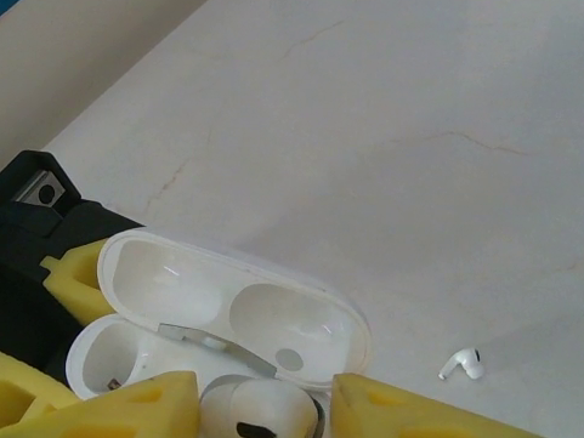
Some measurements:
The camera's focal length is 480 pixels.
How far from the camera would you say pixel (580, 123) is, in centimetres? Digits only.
44
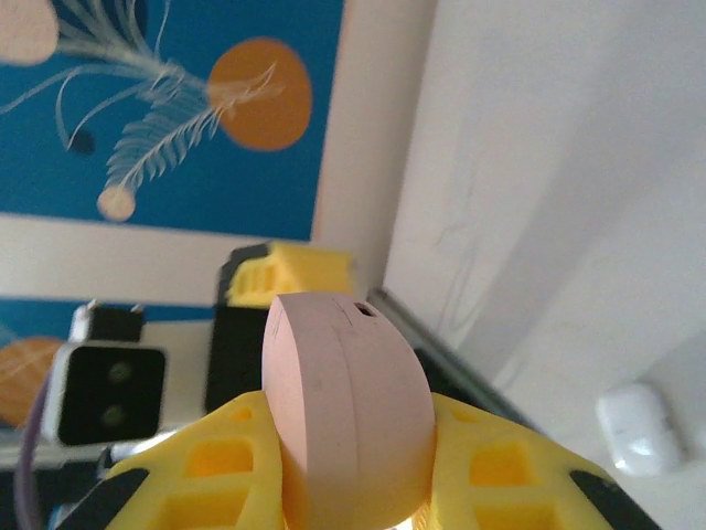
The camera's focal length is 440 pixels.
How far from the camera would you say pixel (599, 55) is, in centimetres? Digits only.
37
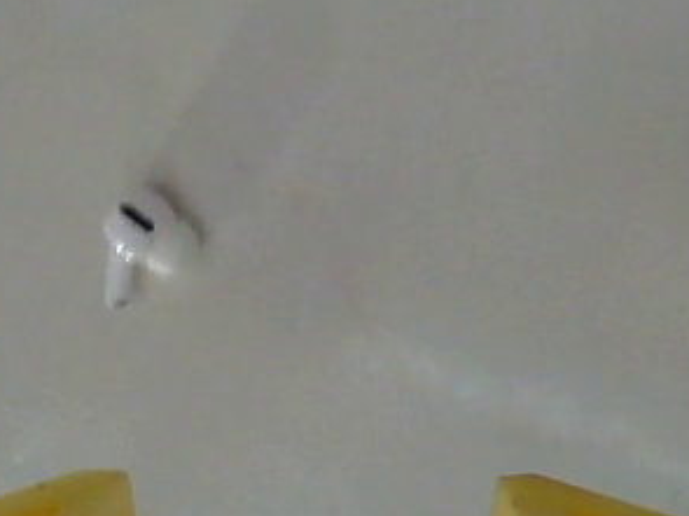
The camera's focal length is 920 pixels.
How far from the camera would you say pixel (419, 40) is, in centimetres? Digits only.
17
